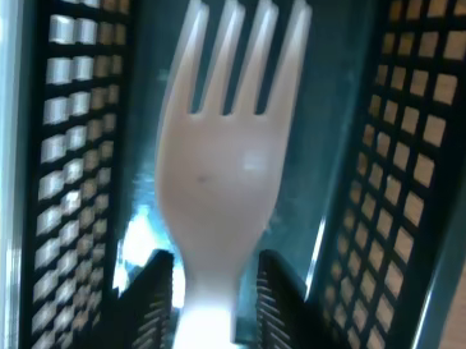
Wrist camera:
you need to point at the black basket at pixel <415, 50> - up or down in your camera picture? Format: JSON
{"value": "up"}
Question for the scene: gripper goes 10 cm ahead in its facing direction — is the black basket at pixel <415, 50> still beyond it? Format: JSON
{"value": false}
Is the gripper to the left of the black basket at pixel <415, 50> in the image? Format: JSON
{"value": true}
